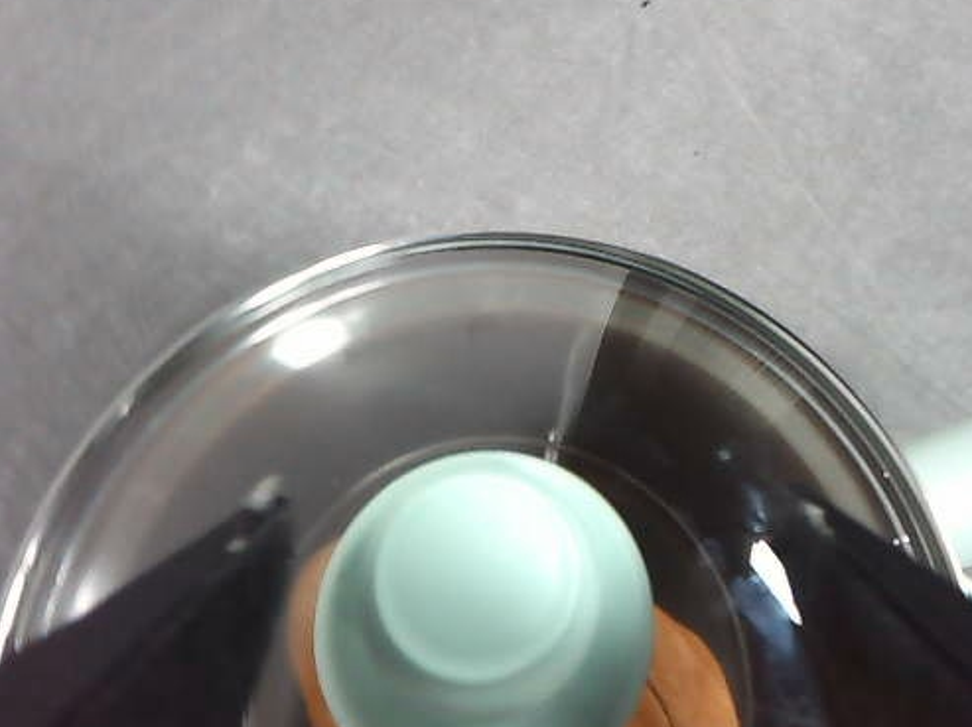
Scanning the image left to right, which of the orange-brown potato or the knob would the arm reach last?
The orange-brown potato.

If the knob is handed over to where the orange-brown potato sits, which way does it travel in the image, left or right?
Right.

